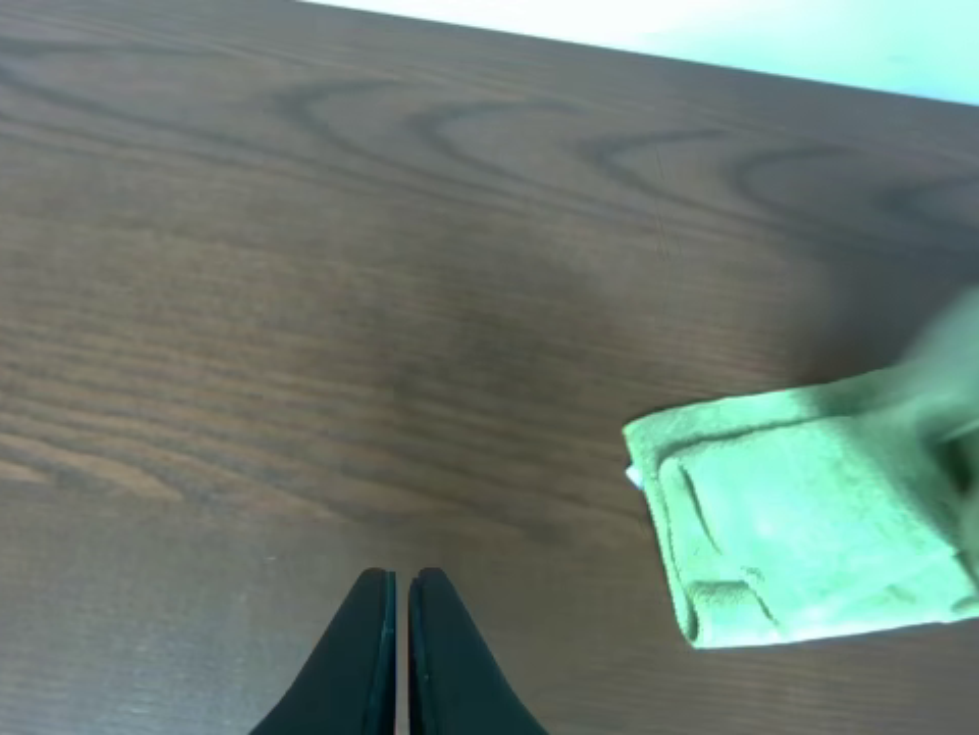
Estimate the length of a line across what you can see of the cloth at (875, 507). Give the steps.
Actual span ≈ 12.5 cm
Endpoints: (840, 382), (909, 623)
Apparent span = √((909 − 840)² + (623 − 382)²) = 251 px
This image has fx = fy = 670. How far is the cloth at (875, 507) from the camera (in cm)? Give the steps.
Distance = focal length × actual span ÷ apparent span = 670 × 12.5 ÷ 251 = 33.4 cm
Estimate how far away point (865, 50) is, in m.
0.46
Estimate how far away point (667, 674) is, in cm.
29.1
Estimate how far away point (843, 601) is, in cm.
31.3
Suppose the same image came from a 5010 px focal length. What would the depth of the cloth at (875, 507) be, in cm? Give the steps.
Distance = focal length × actual span ÷ apparent span = 5010 × 12.5 ÷ 251 = 249.5 cm
